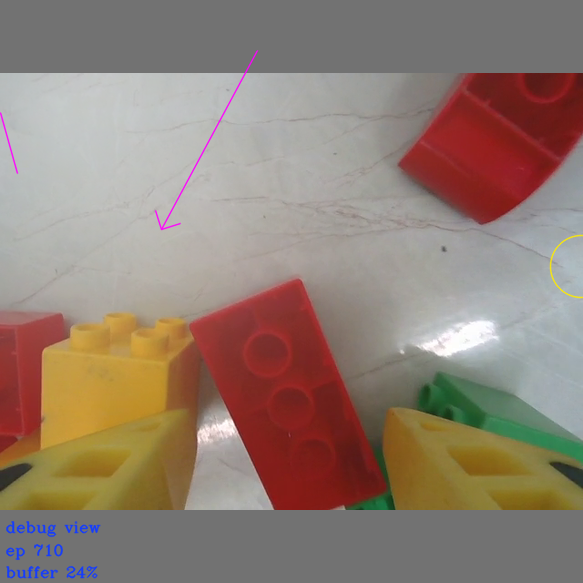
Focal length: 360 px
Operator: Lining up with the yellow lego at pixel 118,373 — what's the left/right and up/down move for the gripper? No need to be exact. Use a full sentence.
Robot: In its own frame, the gripper should go toward the yellow lego at pixel 118,373 by 4cm left and 2cm up.
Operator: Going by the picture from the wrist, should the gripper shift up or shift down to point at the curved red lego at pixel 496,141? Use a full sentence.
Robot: In this camera frame, the fingers aim at the curved red lego at pixel 496,141 once they move up.
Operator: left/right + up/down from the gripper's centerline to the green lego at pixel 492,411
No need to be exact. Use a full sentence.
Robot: To line the gripper up with the green lego at pixel 492,411, it should move 5cm right and 0cm up.
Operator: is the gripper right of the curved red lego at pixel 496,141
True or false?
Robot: False.
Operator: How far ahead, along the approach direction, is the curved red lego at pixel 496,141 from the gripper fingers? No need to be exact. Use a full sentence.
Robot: The approach depth from the fingertips to the curved red lego at pixel 496,141 is about 3cm.
